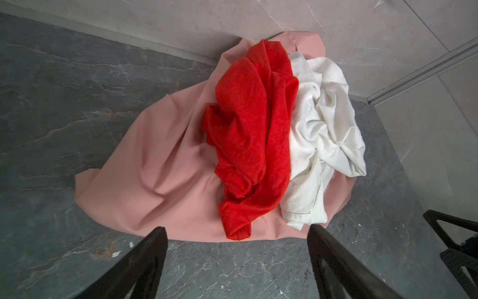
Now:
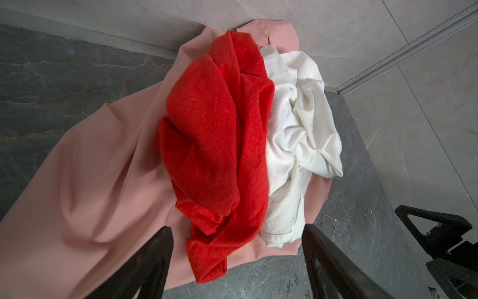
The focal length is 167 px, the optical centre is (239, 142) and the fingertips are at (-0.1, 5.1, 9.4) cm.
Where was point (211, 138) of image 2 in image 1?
[248, 114]
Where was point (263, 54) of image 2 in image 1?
[290, 58]
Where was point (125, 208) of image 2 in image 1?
[176, 171]
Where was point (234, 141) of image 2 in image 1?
[264, 119]
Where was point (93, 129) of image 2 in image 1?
[159, 111]
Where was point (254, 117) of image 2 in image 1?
[280, 103]
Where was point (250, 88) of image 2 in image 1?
[279, 82]
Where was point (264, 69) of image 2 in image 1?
[290, 70]
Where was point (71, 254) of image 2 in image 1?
[141, 195]
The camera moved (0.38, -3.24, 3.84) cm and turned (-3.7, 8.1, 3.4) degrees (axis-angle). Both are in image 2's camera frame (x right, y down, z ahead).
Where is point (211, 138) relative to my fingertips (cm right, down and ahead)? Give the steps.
Match in image 1: (248, 114)
Lens distortion: small
With the camera's turn undone = (248, 114) rotated by (3.7, -8.1, -3.4) degrees = (222, 103)
Shift in y = 103 - 138 = -35 px
Pixels from centre = 103 - 142 = -39 px
Depth = (focal length × move down - pixels from centre × move ahead) / shift = (167 × (-3.24) - (-39) × 3.84) / (-35) = (-541.08 - (-149.76)) / (-35) = -391.32 / (-35) = 11.2 cm
Right of the camera = (x - centre x) × depth / focal length = (211 - 239) × 11.2 / 167 = -1.9 cm
Down from the camera = (y - centre y) × depth / focal length = (138 - 142) × 11.2 / 167 = -0.3 cm
Offset = (right, down, depth) - fingertips = (-1.9, -0.3, 11.2) - (-0.1, 5.1, 9.4) = (-1.8, -5.4, 1.8) cm
Is that point where the fingertips would close? no
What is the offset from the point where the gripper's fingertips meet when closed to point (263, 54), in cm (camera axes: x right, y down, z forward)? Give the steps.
Match in image 1: (290, 58)
Lens distortion: small
With the camera's turn undone = (290, 58) rotated by (3.7, -8.1, -3.4) degrees = (261, 45)
Shift in y = 45 - 54 = -9 px, too small to triangulate
Depth by eye ≈ 20.6 cm
Right of the camera ≈ 3.0 cm
Down from the camera ≈ -10.1 cm
Offset = (right, down, depth) - fingertips = (3.0, -10.1, 20.6) - (-0.1, 5.1, 9.4) = (3.1, -15.2, 11.2) cm
Is that point where the fingertips would close? no
